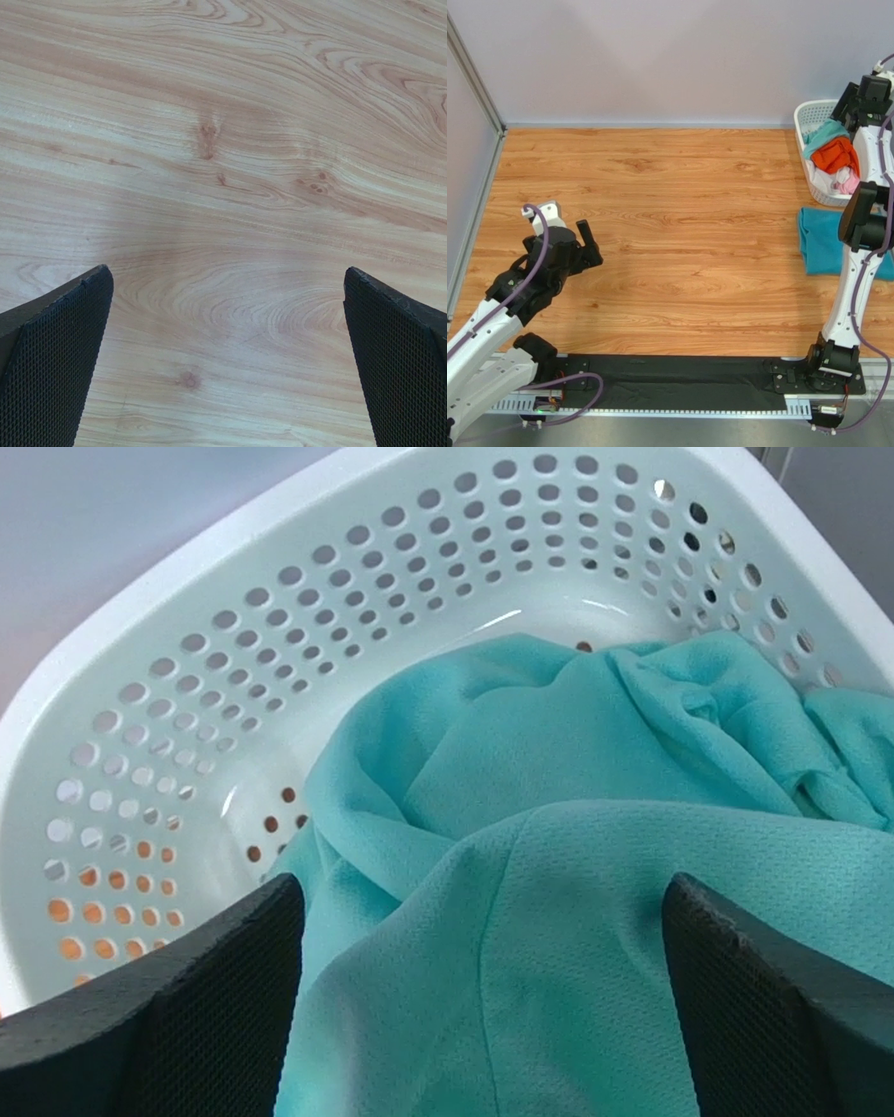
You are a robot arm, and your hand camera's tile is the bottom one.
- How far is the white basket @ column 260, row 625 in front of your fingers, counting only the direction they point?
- 0.124 m
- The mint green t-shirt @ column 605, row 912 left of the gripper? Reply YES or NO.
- NO
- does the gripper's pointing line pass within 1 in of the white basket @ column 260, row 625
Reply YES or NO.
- NO
